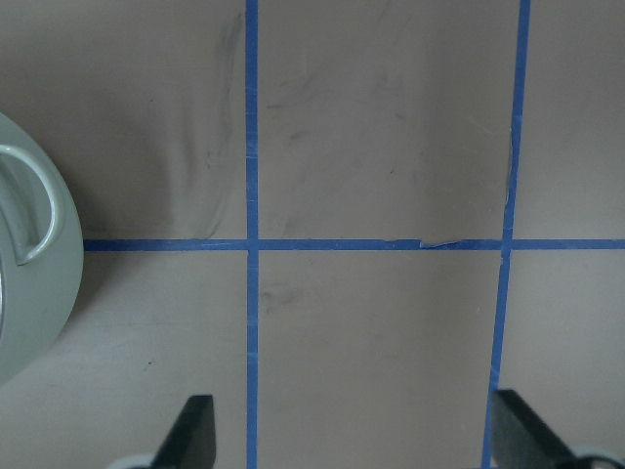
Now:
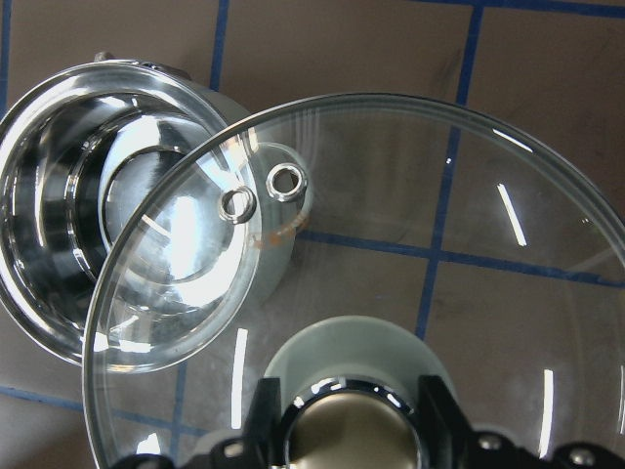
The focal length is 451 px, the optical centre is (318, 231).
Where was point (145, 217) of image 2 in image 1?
out of view
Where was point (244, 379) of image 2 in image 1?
out of view
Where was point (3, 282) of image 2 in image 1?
out of view
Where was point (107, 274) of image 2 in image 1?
out of view
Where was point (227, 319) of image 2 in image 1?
out of view
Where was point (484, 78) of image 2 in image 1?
[273, 45]
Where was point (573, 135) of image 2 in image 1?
[373, 99]
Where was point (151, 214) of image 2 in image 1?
out of view
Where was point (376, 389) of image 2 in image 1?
moved
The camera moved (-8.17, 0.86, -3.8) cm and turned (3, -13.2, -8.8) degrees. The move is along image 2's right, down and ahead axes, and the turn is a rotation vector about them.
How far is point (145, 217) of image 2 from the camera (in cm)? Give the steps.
Match in image 1: out of view, so can't triangulate
Depth ~ 20.2 cm
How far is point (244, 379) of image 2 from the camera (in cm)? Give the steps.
Match in image 1: out of view, so can't triangulate
Depth ~ 26.2 cm
